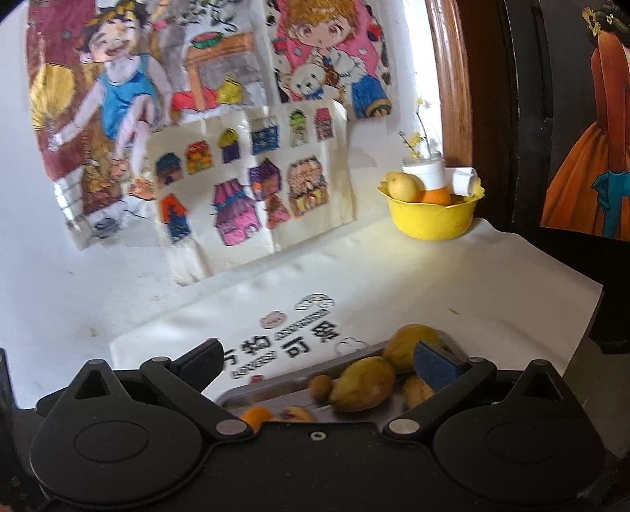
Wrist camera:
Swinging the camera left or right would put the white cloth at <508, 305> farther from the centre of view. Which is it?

left

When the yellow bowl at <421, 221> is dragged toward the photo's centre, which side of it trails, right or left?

right

